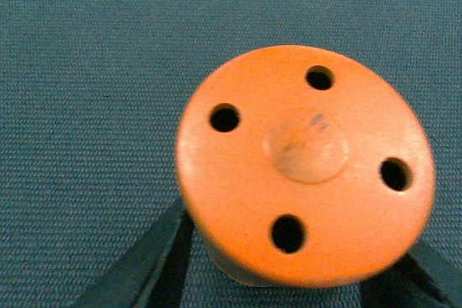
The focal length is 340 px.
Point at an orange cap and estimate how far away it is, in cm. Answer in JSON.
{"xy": [306, 171], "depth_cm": 6.3}
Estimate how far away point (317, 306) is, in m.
0.115
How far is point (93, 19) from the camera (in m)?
0.180
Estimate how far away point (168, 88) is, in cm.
15.8
